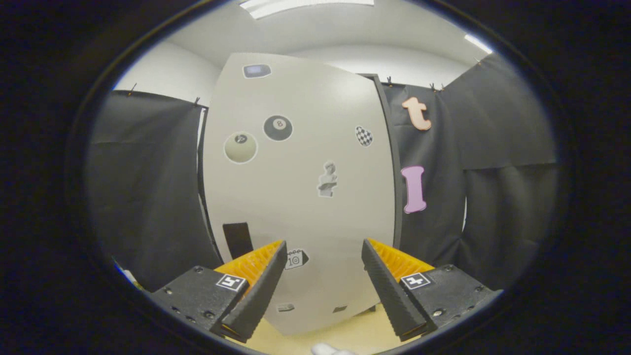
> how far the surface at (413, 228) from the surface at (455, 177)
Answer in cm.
They're about 44.3 centimetres apart.
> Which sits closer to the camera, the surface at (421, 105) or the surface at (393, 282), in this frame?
The surface at (393, 282) sits closer.
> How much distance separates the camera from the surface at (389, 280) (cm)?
8.0 centimetres or so.
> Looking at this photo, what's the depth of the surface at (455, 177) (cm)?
Looks like 72.1 centimetres.
